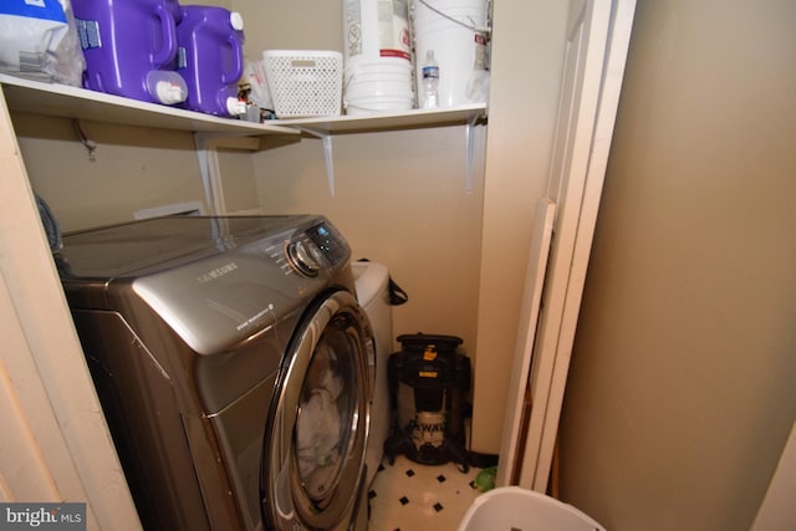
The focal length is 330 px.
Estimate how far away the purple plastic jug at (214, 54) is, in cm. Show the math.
Endpoints: (210, 5), (210, 114)
Physical size ≈ 37.5 cm
Size in pixels = 114 − 5 = 109 px
Distance = focal length × physical size / size in pixels = 330 × 37.5 / 109 = 113.5 cm
